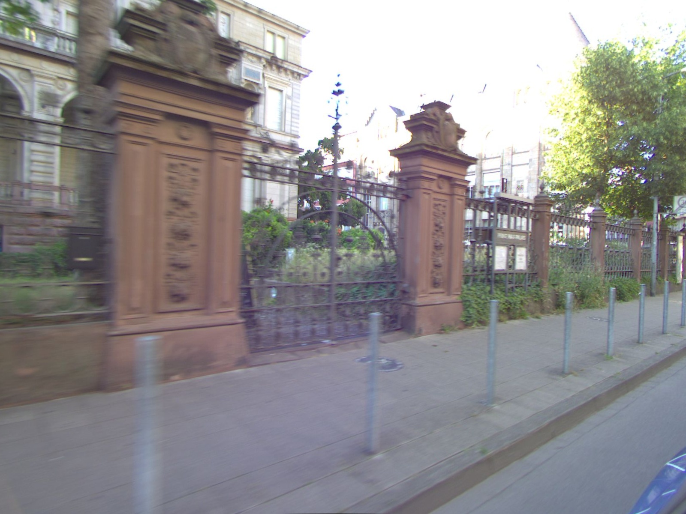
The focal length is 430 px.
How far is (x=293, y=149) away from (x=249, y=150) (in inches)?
28.1

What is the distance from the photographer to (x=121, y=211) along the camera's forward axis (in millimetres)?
3805

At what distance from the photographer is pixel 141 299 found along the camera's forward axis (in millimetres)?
3946

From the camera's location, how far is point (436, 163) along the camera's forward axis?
6.71 metres

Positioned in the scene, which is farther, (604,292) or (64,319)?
(604,292)

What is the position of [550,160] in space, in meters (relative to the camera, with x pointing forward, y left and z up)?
(16.40, -7.99, 3.56)

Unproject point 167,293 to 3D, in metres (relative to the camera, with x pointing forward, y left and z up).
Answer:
(4.19, 1.73, -0.34)

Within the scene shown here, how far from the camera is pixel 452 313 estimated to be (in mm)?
7012

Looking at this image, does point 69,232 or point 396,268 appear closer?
point 69,232

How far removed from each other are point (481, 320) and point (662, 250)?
1241 cm

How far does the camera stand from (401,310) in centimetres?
666

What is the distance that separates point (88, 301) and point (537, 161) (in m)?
49.1

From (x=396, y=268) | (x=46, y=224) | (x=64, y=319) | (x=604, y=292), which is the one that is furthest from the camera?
(x=604, y=292)

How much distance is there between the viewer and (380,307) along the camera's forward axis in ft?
22.8

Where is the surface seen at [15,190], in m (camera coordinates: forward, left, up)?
(3.40, 2.64, 0.51)

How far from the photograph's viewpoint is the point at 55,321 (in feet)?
11.8

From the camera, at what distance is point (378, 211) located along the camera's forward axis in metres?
6.18

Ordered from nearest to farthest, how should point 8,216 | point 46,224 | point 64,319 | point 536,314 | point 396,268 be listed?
point 8,216 < point 46,224 < point 64,319 < point 396,268 < point 536,314

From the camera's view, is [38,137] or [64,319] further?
[64,319]

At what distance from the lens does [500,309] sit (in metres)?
8.09

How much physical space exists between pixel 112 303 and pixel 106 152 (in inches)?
55.5

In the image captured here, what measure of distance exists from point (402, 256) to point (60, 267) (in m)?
4.50

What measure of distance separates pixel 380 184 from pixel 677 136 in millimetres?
12142
